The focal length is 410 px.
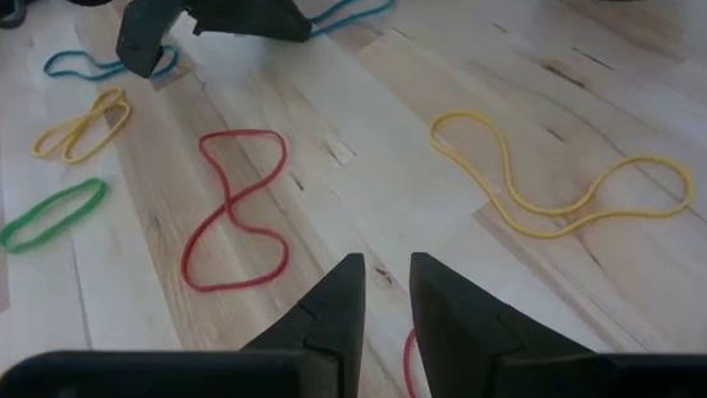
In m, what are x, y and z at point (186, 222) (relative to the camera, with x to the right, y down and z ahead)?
(-0.099, 0.014, 0.242)

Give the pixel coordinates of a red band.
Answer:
[229, 204]

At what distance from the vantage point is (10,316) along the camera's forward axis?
0.23 m

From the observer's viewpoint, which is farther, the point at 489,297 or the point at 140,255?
the point at 140,255

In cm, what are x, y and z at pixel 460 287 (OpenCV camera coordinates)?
(2.2, 1.8, 8.3)

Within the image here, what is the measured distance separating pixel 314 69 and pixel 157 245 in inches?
6.14

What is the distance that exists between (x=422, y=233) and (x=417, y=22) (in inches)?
6.60

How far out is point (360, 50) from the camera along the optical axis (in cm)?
28.9

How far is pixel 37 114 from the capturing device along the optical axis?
0.34 m

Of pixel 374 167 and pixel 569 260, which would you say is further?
pixel 374 167

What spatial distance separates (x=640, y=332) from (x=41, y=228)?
0.34 m

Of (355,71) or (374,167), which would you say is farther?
(355,71)

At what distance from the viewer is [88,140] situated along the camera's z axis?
30.5cm

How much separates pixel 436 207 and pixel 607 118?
102 millimetres

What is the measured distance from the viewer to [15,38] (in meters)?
0.42

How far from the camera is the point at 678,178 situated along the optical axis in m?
0.19

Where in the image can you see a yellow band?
(555, 233)

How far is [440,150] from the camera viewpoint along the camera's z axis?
22.8 cm

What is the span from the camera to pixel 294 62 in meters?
0.30
